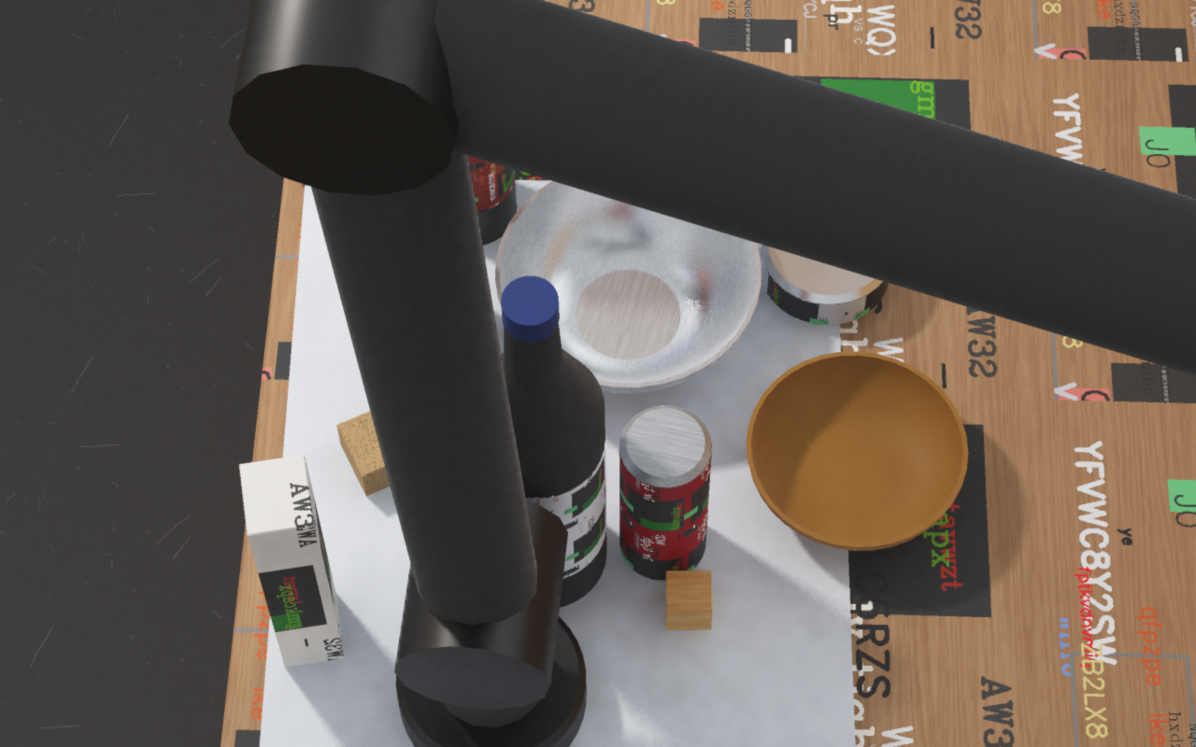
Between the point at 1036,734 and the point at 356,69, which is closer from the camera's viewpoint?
the point at 356,69

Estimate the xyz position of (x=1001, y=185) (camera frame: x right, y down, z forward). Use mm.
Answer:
(150, -70, 982)

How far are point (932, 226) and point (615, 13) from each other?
0.87 m

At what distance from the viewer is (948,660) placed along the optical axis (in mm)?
1586

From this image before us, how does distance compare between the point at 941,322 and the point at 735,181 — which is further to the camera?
the point at 941,322

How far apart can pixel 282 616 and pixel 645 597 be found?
22.7cm

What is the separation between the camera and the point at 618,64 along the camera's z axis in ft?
3.21

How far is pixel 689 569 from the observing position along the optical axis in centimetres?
160.4

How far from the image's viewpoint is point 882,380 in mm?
1654

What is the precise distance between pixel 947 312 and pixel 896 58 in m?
0.20

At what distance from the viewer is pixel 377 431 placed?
1256 mm

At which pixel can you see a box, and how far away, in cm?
(291, 559), 146.1 cm

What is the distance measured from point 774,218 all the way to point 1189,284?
0.16m

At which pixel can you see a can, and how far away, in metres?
(663, 490), 1.501 metres

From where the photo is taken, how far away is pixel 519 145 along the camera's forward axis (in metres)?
0.99

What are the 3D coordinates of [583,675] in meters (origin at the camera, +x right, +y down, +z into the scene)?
(-0.008, 0.177, 1.546)

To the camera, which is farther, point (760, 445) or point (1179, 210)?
point (760, 445)

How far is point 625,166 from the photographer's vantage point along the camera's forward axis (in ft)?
3.23

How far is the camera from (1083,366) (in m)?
1.69
